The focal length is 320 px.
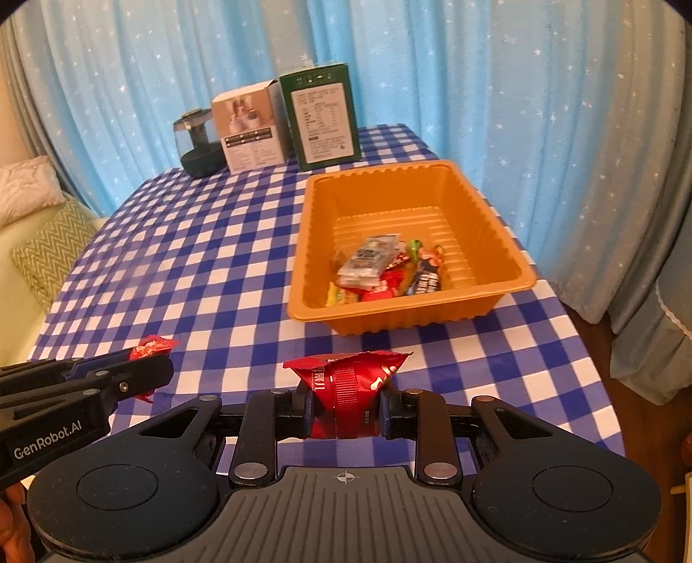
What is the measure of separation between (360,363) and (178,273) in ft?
1.37

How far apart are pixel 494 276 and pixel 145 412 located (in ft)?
1.28

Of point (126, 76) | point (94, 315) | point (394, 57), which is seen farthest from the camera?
point (126, 76)

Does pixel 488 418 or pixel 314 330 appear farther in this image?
pixel 314 330

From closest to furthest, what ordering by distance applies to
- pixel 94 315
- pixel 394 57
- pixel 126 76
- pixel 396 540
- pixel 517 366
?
pixel 396 540
pixel 517 366
pixel 94 315
pixel 394 57
pixel 126 76

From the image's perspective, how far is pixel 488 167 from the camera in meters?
0.85

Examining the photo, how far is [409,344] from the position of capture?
0.30 meters

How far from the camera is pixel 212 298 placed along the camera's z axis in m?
0.39

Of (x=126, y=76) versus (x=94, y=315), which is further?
(x=126, y=76)

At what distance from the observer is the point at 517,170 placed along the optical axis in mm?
813

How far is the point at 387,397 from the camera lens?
0.344ft

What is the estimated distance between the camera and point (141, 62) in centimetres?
72.0

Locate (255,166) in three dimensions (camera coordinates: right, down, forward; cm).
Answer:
(-20.2, -30.1, 67.4)

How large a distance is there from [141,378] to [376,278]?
0.23m

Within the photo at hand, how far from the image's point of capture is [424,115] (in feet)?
2.66

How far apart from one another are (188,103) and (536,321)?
1118 mm

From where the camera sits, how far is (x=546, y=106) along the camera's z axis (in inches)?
25.44

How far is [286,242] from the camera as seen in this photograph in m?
0.45

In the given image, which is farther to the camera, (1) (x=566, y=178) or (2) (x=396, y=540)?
(1) (x=566, y=178)

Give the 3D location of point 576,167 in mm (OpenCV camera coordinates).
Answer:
(746, -424, 785)

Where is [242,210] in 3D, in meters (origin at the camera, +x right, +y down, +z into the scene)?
(-0.178, -0.154, 0.535)

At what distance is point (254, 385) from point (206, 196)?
48.9 centimetres

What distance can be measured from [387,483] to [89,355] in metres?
0.48
